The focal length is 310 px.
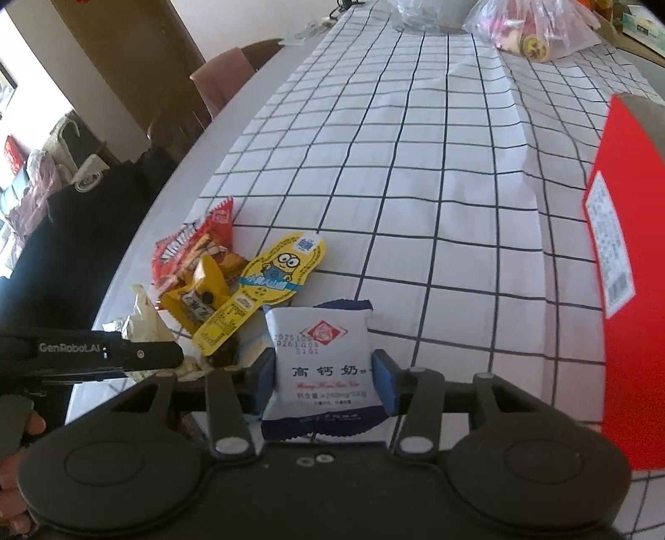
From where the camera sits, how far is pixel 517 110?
0.840 feet

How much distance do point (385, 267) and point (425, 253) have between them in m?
0.031

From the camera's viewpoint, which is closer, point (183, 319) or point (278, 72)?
point (183, 319)

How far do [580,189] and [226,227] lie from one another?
12.46 inches

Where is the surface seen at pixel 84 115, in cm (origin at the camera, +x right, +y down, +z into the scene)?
(-145.7, -94.1, 123.6)

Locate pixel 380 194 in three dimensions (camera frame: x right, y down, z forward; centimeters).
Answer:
(4.0, -6.4, 25.7)

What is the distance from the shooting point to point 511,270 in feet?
0.619

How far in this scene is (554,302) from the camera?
16.7 centimetres

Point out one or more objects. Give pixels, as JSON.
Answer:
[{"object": "red box", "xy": [626, 270]}]

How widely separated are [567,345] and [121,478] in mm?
218

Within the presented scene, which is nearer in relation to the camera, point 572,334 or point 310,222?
point 572,334

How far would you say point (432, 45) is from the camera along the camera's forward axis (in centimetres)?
41.6

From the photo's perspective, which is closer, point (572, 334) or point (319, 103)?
point (572, 334)

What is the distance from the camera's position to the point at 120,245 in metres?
0.551

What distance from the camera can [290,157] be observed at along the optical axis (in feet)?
1.058

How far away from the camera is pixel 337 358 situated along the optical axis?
0.413 ft

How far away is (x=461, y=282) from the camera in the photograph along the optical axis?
0.196 m

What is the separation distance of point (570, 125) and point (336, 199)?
279 mm
